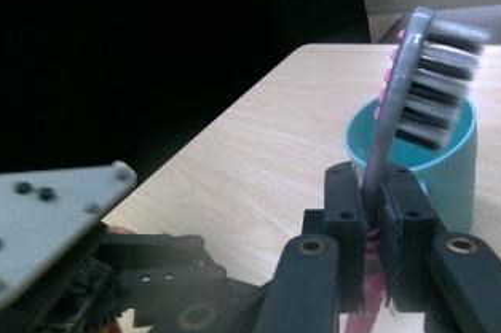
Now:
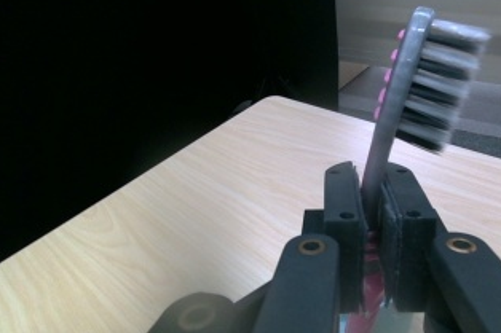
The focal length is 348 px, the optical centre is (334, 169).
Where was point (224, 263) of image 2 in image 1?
[282, 191]
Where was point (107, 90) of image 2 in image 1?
[154, 79]
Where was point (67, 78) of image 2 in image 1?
[119, 73]
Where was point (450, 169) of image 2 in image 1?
[500, 68]
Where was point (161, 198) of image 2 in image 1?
[217, 150]
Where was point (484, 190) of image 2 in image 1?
out of view
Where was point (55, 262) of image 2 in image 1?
[137, 216]
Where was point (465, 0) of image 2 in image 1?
out of view
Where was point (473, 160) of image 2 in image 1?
out of view
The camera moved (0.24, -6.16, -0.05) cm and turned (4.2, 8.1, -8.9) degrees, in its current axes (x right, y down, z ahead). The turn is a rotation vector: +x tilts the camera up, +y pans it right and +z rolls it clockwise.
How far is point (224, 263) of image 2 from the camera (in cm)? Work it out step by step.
Same point in image 1: (282, 191)
Lens distortion: small
Without the rotation = (282, 191) rotated by (-4.2, -8.1, 8.9) degrees = (225, 205)
Parallax in y = 205 - 263 = -58 px
Pixels from centre = 205 - 169 = 36 px
Depth = (focal length × move down - pixels from centre × move ahead) / parallax = (348 × (-6.16) - 36 × (-0.05)) / (-58) = (-2143.68 - (-1.8)) / (-58) = -2141.88 / (-58) = 36.9 cm
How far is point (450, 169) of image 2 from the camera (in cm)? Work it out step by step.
Same point in image 1: (500, 68)
Lens distortion: small
Without the rotation = (500, 68) rotated by (-4.2, -8.1, 8.9) degrees = (452, 121)
Parallax in y = 121 - 169 = -48 px
Pixels from centre = 121 - 169 = -48 px
Depth = (focal length × move down - pixels from centre × move ahead) / parallax = (348 × (-6.16) - (-48) × (-0.05)) / (-48) = (-2143.68 - 2.4) / (-48) = -2146.08 / (-48) = 44.7 cm
